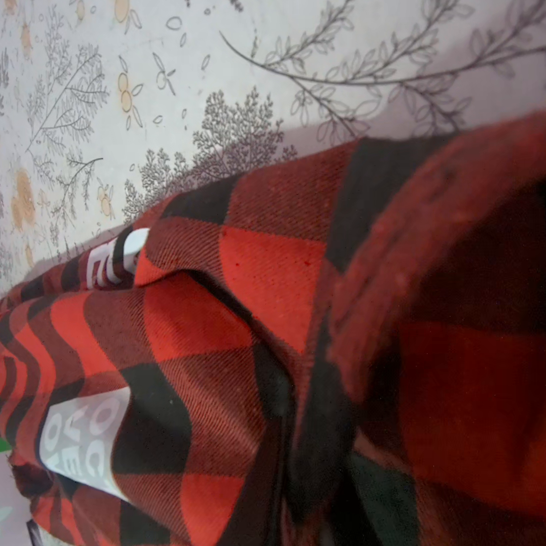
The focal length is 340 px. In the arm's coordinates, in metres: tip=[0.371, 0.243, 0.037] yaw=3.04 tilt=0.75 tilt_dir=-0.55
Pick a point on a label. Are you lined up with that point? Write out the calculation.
Label: pixel (88, 436)
Where the gripper would land, going straight down: (335, 400)
Offset right in the image ≈ -0.104 m
Offset up in the image ≈ -0.039 m
Image right, in the arm's axes = (cos(yaw), sin(yaw)) = (cos(3.04), sin(3.04)) = (-0.995, 0.101)
Image up, in the arm's axes = (-sin(yaw), cos(yaw)) = (-0.101, -0.995)
Move = offset right × image right + offset up × image up = -0.104 × (-0.995, 0.101) + (-0.039) × (-0.101, -0.995) = (0.107, 0.028) m
Target = tip + move = (0.371, 0.243) + (0.107, 0.028) = (0.478, 0.271) m
Length of the move = √(0.107² + 0.028²) = 0.111 m
Lined up (within 0.02 m)? 0.111 ≥ 0.02, so no
